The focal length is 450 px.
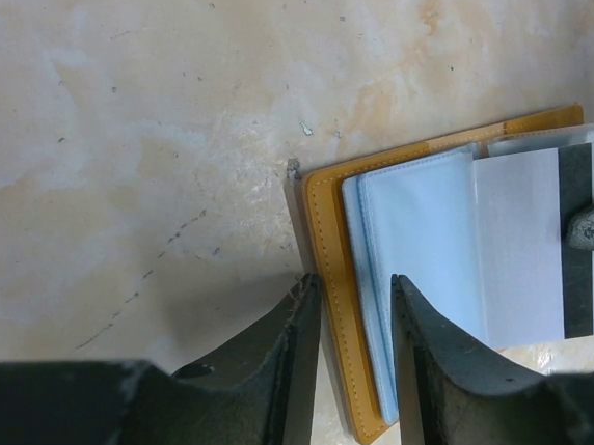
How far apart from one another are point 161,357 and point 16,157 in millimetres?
64

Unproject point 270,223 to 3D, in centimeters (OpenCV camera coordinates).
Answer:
(-0.8, 0.0, 14.6)

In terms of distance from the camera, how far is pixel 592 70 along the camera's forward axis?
21.9cm

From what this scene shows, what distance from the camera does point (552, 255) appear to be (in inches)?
6.82

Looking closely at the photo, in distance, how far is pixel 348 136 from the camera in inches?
6.15

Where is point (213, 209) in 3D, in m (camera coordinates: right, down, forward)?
(-0.024, -0.004, 0.138)

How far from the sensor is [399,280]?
0.441ft

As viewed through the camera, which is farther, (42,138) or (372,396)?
(372,396)

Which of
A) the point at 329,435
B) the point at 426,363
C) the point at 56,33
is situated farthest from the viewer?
the point at 329,435

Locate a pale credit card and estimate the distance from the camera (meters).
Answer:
(520, 249), 0.175 meters

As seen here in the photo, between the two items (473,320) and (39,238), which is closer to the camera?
(39,238)

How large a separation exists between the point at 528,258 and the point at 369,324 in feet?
0.248

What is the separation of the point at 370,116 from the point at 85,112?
0.292 ft

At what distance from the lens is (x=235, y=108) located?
138mm

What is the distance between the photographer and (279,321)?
0.102 m

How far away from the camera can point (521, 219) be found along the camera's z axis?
0.172 meters

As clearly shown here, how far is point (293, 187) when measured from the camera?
0.487ft

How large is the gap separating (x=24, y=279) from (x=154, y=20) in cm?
7.5
